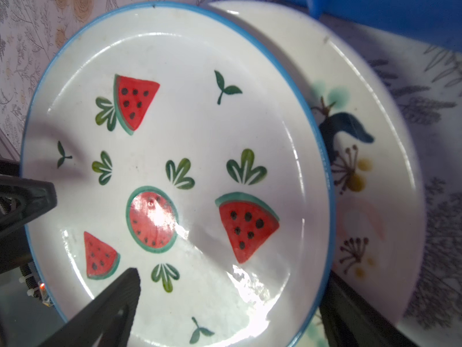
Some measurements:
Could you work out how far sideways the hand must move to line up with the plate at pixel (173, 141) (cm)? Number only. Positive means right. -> -3.1
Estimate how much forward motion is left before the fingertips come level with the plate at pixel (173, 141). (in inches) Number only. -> 2.0
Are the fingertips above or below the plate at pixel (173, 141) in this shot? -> below
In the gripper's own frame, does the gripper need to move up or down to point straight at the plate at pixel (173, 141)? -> up
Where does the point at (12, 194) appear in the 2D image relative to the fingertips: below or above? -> above
